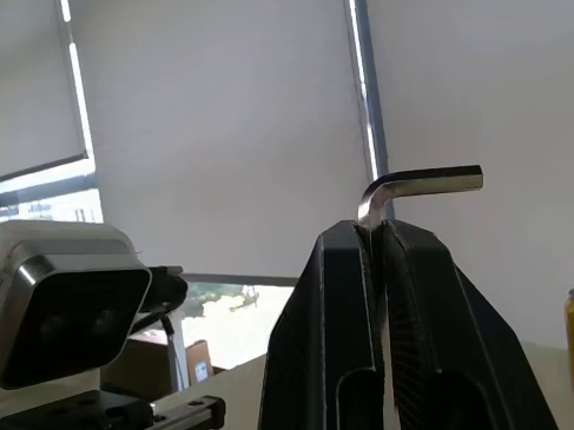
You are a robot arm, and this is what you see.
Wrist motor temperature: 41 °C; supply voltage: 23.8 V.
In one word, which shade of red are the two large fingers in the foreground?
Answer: Black
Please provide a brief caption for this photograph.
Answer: Hex key held upright in a gripper
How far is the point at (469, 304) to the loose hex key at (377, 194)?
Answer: 0.035 metres
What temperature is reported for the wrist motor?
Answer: The reported wrist motor temperature is 41 °C.
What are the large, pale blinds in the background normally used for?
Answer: They are normally used to block or reduce the light entering through windows.
